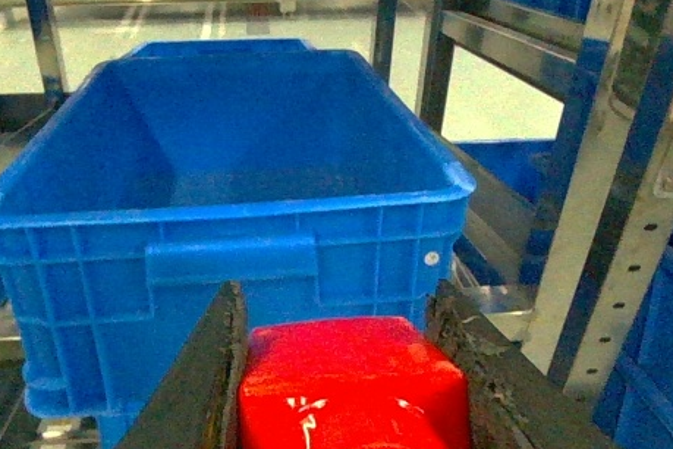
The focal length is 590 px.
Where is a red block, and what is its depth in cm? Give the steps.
Location: (354, 414)
Opposite edges: (239, 413), (468, 413)
Apparent span = 468 - 239 = 229 px
True span ~ 3.0 cm
Depth = focal length * true span / apparent span = 590 * 3.0 / 229 = 7.7 cm
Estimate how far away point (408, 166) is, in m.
0.507
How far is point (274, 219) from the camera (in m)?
0.361
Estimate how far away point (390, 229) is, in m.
0.375
